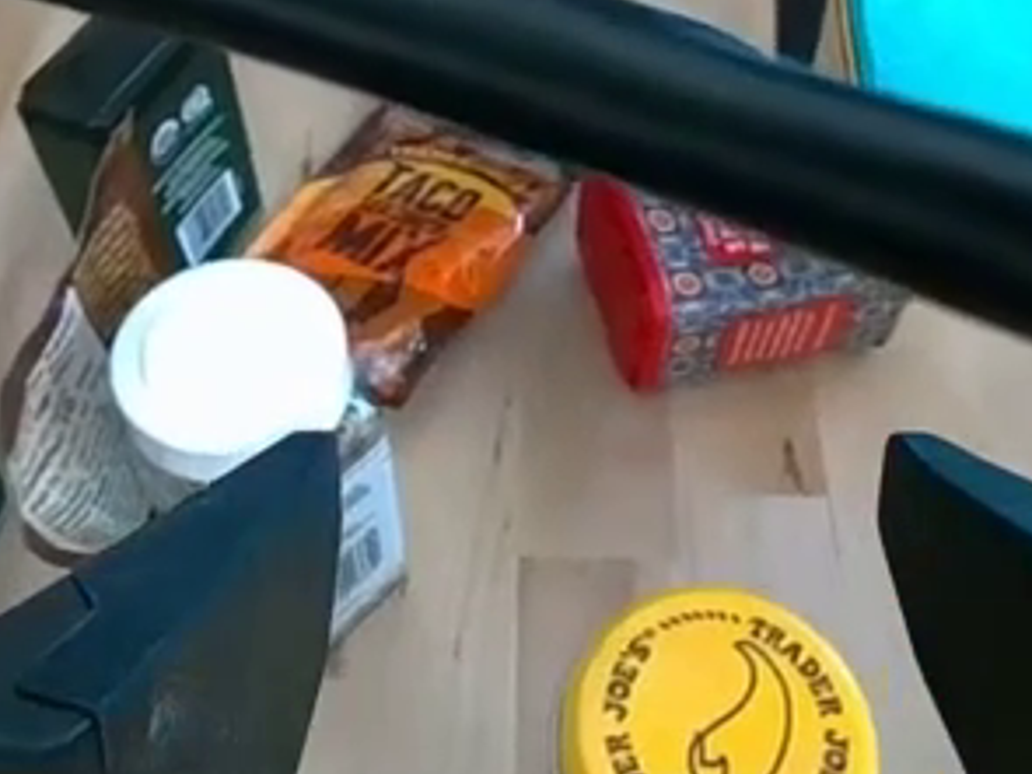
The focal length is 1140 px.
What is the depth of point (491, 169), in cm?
37.8
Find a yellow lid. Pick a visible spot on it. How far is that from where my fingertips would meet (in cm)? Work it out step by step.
Where the fingertips would meet: at (619, 479), depth ≈ 10.9 cm
Yellow lid: at (718, 740), depth ≈ 17.1 cm
Ahead = object depth - fingertip depth = 17.1 - 10.9 = 6.2 cm
Right of the fingertips ≈ 2.1 cm
Down from the fingertips ≈ 5.0 cm
Straight-line distance = √(ahead² + right² + down²) = √(6.2² + 2.1² + 5.0²) = 8.2 cm
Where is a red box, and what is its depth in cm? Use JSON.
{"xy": [718, 302], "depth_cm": 30.5}
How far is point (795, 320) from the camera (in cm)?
31.4
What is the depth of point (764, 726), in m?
0.173
